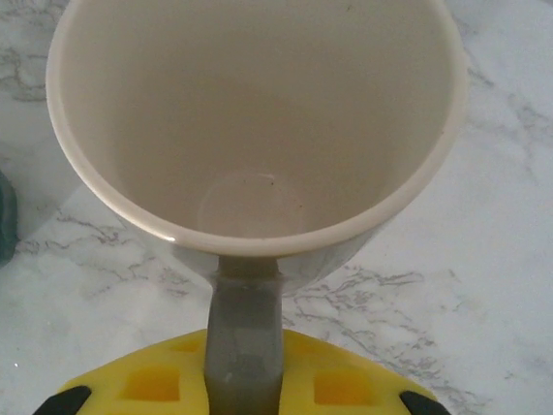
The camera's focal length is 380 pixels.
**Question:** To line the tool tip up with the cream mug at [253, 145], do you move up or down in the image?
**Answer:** up

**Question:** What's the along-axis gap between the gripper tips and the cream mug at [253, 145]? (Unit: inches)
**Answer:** 2.7 in

